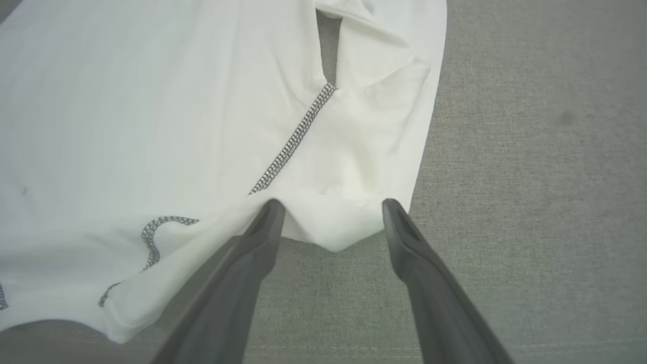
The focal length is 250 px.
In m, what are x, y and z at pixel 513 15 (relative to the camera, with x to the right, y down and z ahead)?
(0.155, -0.136, 0.197)

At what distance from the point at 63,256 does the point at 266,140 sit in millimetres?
141

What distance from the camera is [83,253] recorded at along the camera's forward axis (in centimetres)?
14.3

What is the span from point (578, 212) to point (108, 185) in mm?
298

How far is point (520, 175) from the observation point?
0.499ft

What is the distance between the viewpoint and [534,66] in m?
0.177

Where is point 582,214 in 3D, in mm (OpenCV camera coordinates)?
(155, 20, 144)

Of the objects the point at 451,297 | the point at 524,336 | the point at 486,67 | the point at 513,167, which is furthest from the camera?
the point at 486,67

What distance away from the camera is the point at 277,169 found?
157 mm

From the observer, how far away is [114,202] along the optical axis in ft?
0.526

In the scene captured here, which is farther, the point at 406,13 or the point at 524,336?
the point at 406,13

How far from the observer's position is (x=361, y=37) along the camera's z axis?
172 millimetres

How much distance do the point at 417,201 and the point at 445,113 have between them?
6.4 centimetres

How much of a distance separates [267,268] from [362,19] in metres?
0.169

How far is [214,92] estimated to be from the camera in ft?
0.587

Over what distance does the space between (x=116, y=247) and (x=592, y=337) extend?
27.4cm

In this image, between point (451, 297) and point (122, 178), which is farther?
point (122, 178)

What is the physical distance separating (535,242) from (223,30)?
0.265m

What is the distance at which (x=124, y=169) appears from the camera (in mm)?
166

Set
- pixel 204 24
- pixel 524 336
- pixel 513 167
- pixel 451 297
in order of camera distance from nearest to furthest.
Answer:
pixel 451 297, pixel 524 336, pixel 513 167, pixel 204 24

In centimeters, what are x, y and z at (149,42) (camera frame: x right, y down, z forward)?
(-14.5, -11.5, 20.2)

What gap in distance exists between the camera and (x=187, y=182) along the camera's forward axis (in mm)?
160
